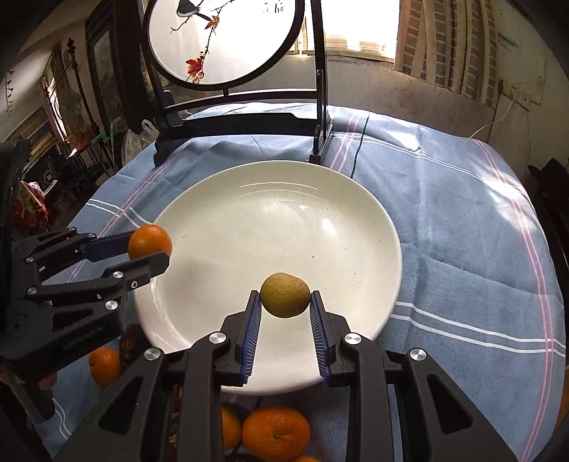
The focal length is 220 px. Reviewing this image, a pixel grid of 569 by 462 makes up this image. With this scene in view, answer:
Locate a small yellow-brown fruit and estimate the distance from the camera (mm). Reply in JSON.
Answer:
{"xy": [285, 294], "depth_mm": 110}

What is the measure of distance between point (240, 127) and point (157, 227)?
283 millimetres

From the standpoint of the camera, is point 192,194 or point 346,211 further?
point 192,194

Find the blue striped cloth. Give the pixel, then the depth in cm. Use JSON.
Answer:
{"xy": [462, 231], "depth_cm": 21.3}

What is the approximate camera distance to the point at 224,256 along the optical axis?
0.218 meters

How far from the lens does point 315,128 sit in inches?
12.56

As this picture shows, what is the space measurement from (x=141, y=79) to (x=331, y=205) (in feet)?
5.212

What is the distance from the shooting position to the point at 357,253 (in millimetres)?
201

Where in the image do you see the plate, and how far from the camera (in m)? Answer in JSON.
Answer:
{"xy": [270, 213], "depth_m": 0.249}

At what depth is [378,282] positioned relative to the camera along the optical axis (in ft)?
0.545

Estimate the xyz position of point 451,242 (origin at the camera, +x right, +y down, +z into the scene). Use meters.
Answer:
(0.196, 0.001, 0.205)

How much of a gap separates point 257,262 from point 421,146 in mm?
390

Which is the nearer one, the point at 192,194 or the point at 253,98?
the point at 192,194

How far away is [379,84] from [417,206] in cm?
81.2

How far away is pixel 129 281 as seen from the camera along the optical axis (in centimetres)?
10.7

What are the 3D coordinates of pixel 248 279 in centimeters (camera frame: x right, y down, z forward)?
(-3.5, 3.4, 19.9)

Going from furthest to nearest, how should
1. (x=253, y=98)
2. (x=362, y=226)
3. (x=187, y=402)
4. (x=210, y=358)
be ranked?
(x=253, y=98) > (x=362, y=226) > (x=210, y=358) > (x=187, y=402)

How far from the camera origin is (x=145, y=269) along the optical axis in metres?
0.124

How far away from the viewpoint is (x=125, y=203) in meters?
0.313

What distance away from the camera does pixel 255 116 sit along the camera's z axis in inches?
13.20
